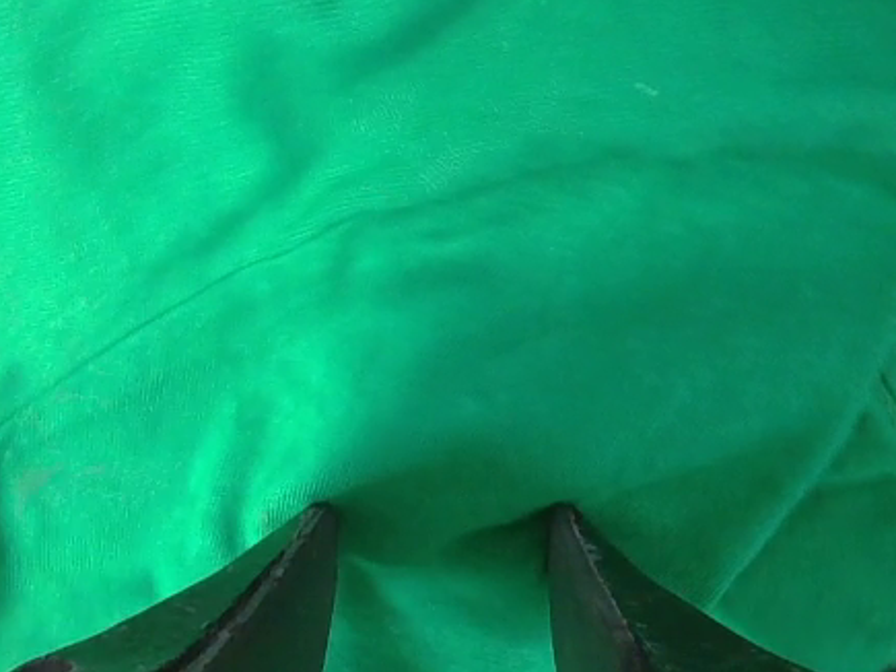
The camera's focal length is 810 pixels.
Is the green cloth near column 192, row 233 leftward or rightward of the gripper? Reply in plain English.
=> Relative to my fingers, the green cloth near column 192, row 233 is on my left.
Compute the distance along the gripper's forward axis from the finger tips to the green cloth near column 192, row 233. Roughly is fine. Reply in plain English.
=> Projected onto the approach axis, the distance from the fingertips to the green cloth near column 192, row 233 comes to 3 cm.
